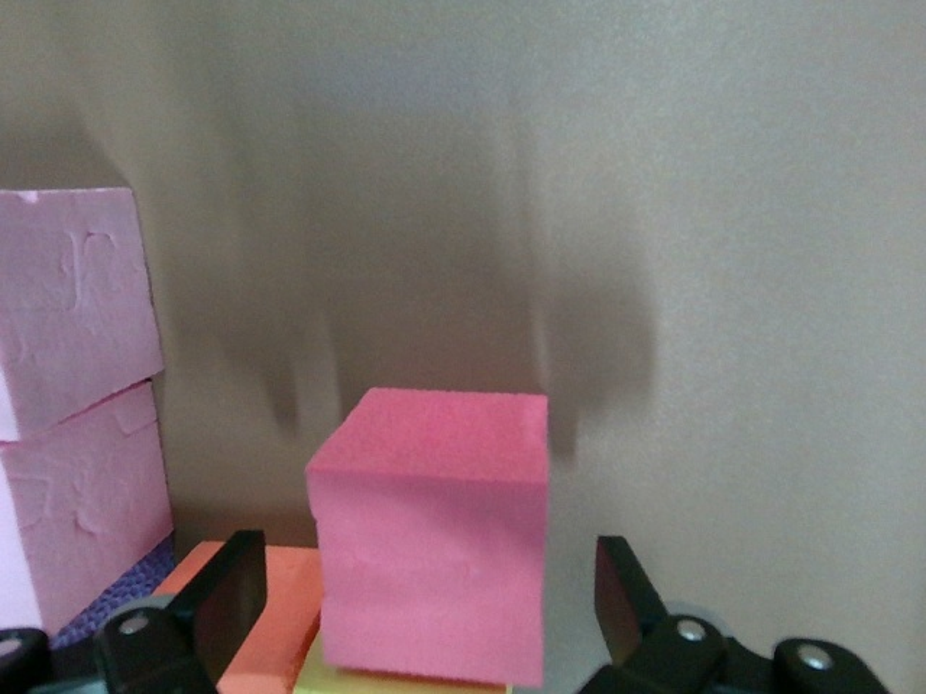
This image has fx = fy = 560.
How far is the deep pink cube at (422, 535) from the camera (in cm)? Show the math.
Real span: about 5.5 cm
Edges: (317, 533), (544, 539)
Span in the image = sqrt((544 - 317)^2 + (539 - 533)^2) = 227 px
Distance from the camera = focal length * real span / span in the image = 560 * 5.5 / 227 = 13.6 cm
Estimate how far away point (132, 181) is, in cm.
18.1
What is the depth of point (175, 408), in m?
0.202
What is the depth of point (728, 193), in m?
0.159
